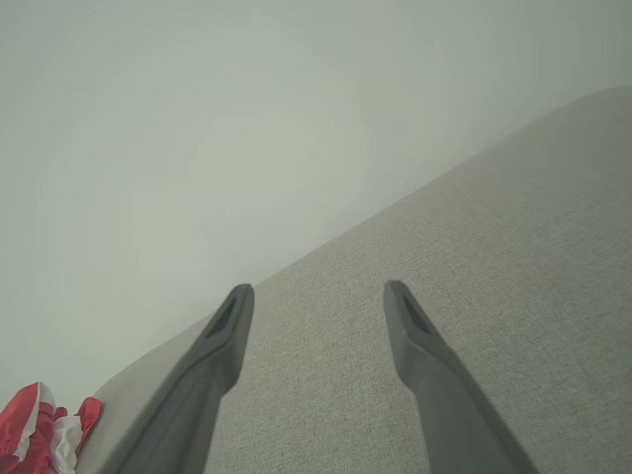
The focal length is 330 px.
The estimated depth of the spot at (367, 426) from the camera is 0.219m.
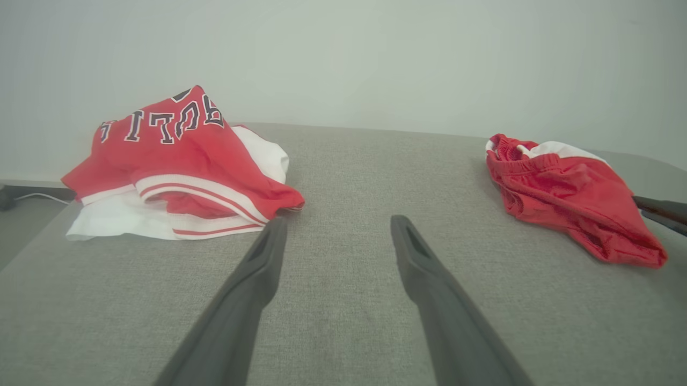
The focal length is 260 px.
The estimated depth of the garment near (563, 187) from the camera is 0.262m.
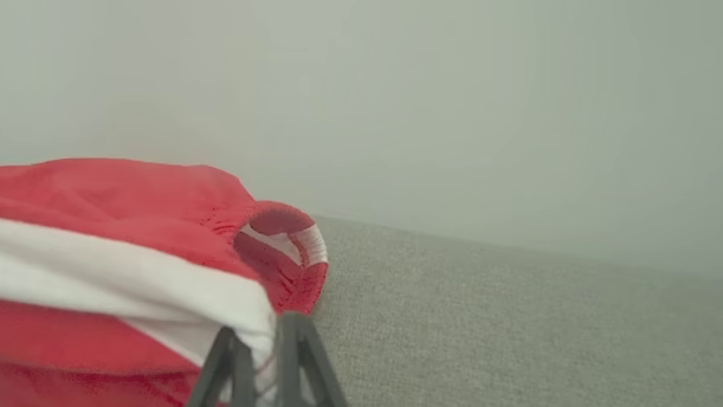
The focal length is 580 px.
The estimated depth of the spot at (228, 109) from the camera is 0.513m.
